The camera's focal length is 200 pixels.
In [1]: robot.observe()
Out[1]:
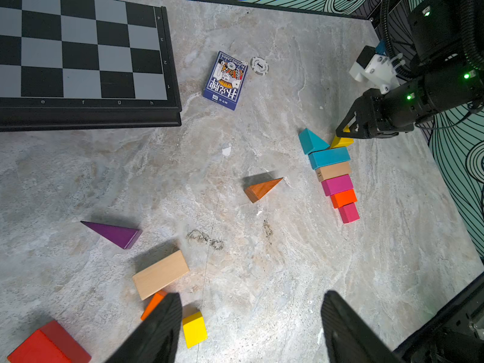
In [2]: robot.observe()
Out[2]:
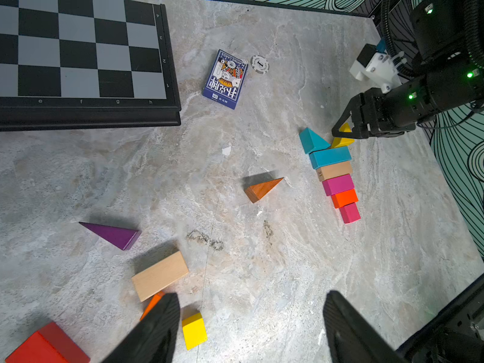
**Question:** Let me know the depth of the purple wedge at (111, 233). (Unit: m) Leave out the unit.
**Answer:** 0.242

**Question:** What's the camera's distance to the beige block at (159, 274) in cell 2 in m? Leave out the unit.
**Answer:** 0.244

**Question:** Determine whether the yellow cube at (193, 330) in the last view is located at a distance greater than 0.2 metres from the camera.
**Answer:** yes

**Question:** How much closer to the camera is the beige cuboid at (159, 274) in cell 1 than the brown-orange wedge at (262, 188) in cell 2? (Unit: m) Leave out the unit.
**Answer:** 0.067

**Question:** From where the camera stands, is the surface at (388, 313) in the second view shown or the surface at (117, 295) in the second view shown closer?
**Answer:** surface at (117, 295) in the second view shown

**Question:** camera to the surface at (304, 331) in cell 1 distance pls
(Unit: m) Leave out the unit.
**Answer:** 0.304

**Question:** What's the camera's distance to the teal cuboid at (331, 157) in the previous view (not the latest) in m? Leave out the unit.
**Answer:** 0.394

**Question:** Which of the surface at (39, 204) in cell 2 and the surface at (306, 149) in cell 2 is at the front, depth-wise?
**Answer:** surface at (39, 204) in cell 2

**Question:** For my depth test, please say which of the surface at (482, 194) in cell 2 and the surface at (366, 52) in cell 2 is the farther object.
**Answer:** surface at (482, 194) in cell 2

